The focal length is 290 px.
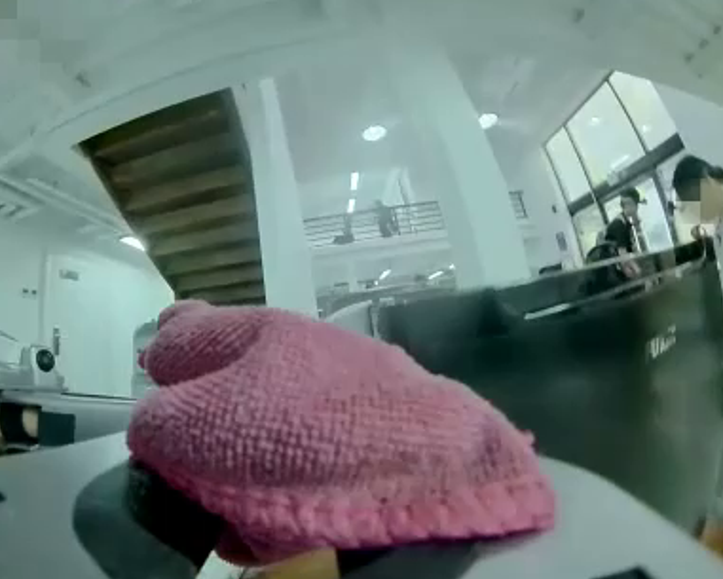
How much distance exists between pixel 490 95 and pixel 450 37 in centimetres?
526.7

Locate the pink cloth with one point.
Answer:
[329, 428]

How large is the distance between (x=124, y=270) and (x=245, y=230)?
2.620 metres

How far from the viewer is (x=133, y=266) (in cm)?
353.8

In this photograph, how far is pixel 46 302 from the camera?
1.908 m

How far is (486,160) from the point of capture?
3.924ft

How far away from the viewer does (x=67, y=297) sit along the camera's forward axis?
2.223m

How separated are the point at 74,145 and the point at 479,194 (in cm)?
259.4

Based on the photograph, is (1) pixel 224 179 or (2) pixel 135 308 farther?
(2) pixel 135 308

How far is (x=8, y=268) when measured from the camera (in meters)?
1.421

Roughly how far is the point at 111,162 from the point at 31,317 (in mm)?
1973

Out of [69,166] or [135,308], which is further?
[135,308]

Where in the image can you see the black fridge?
(604, 363)

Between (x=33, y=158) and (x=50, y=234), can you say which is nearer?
(x=33, y=158)

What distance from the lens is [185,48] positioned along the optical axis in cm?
113.3

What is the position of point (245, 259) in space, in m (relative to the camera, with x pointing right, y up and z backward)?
(-1.139, 0.302, -2.669)

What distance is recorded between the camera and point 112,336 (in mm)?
2957

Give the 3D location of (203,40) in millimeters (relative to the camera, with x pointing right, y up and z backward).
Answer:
(-832, 1504, -1173)

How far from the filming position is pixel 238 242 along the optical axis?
8.217 feet
